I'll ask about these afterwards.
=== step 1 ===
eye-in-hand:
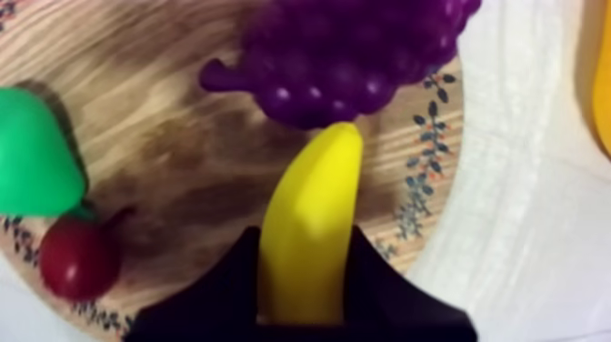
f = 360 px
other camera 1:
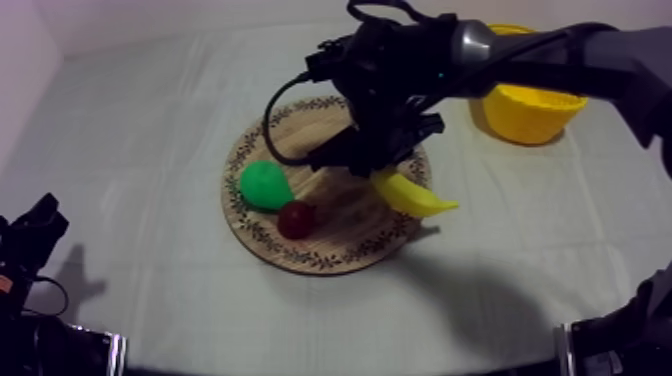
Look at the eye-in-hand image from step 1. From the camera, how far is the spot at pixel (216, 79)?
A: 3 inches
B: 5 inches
B

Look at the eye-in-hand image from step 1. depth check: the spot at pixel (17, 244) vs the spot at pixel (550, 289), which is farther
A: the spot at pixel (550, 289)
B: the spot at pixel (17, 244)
A

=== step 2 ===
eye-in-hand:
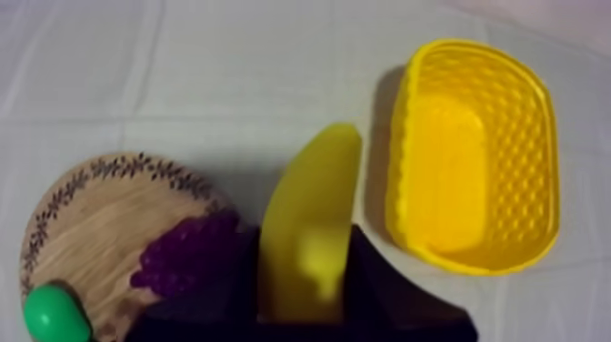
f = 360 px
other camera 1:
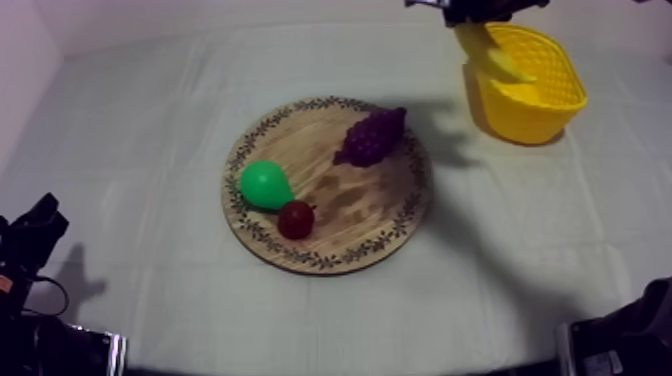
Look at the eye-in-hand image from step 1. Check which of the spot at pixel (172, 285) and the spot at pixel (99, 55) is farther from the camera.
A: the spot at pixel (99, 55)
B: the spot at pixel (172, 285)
B

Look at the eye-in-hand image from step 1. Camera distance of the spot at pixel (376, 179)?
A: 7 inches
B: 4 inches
A

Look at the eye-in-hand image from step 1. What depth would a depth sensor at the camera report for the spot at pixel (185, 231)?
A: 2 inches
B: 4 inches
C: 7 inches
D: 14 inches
C

